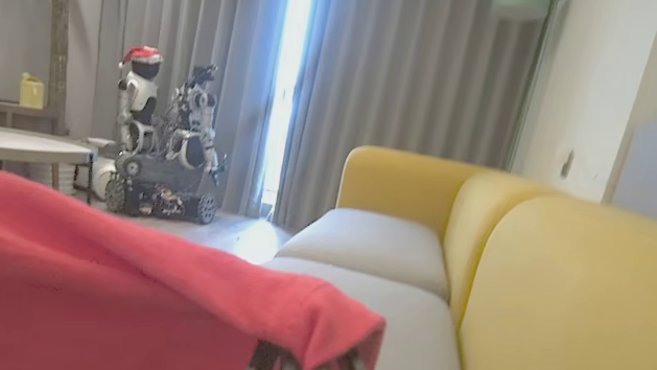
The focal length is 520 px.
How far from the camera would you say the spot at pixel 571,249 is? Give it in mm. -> About 742 millimetres.
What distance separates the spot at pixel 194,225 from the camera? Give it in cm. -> About 316.8 centimetres.
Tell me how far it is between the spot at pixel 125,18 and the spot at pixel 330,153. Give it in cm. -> About 171.6 centimetres.
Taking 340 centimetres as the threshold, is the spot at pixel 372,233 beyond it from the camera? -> No.
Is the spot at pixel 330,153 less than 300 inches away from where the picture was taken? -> Yes.
